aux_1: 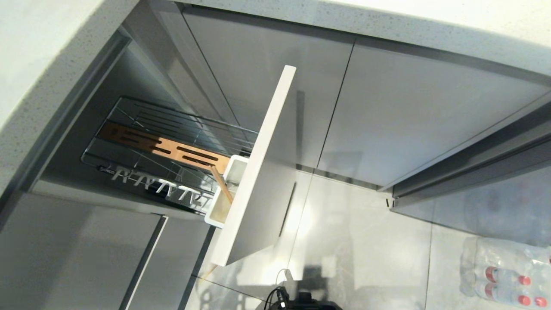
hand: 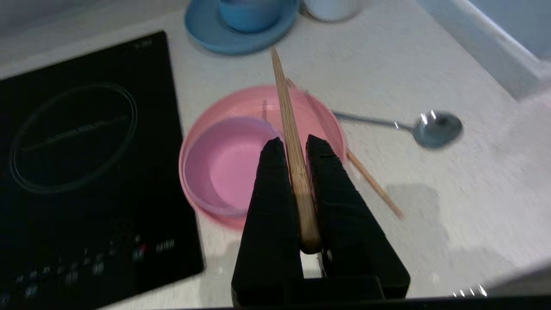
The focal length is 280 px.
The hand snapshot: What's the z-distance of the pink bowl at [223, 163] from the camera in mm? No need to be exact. 352
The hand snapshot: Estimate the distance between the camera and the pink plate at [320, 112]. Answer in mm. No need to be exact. 355
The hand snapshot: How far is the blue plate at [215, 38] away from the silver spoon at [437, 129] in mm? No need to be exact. 366
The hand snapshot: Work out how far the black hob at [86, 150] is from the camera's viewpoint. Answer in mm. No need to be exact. 395
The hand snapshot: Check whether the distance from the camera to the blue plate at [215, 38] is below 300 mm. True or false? False.
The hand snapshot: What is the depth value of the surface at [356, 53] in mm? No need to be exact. 426
